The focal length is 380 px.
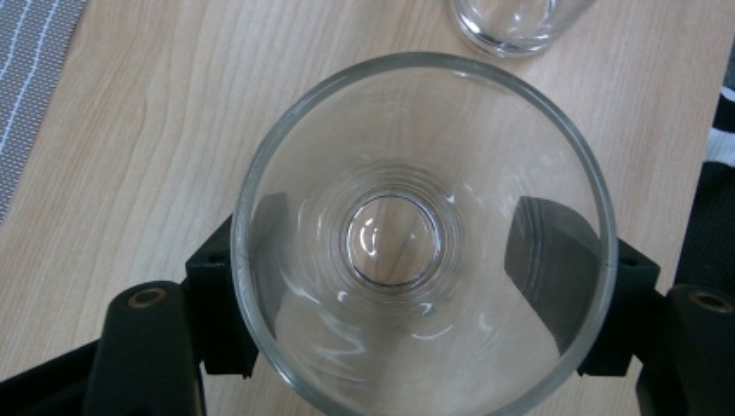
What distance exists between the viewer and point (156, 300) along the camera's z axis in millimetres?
66

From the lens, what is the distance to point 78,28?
7.07 inches

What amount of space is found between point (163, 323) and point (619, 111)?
196 millimetres

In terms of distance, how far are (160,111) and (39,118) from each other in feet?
0.190

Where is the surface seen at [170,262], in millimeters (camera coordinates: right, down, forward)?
(-90, 25, 171)

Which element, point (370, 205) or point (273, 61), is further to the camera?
point (273, 61)

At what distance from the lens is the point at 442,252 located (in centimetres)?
15.0

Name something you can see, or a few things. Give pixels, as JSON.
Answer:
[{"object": "clear empty glass", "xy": [390, 241]}]

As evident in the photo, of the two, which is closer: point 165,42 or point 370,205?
point 370,205

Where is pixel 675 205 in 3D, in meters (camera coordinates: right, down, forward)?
(0.139, -0.001, 0.168)

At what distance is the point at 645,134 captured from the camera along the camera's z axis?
0.171 m

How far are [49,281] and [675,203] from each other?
287 millimetres

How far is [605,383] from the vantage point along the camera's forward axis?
0.535 feet

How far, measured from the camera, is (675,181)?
0.169m

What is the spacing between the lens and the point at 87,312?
169mm

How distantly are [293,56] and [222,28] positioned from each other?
0.037 meters

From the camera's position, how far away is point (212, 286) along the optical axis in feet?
0.235

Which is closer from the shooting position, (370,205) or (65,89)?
(370,205)
